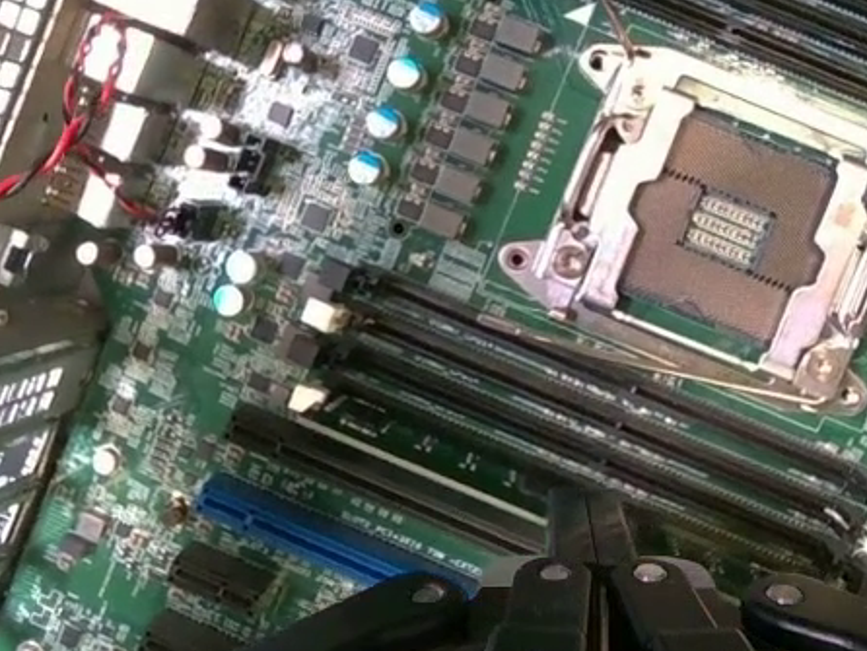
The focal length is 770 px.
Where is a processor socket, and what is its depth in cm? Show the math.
Pixel: (726, 238)
Edge pixels: (662, 371), (786, 86)
Size in pixels = √((786 − 662)² + (371 − 86)²) = 311 px
Physical size ≈ 8.1 cm
Depth = focal length × physical size / size in pixels = 770 × 8.1 / 311 = 20.1 cm
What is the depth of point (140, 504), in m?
0.208
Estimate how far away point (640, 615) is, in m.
0.093
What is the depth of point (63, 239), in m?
0.200
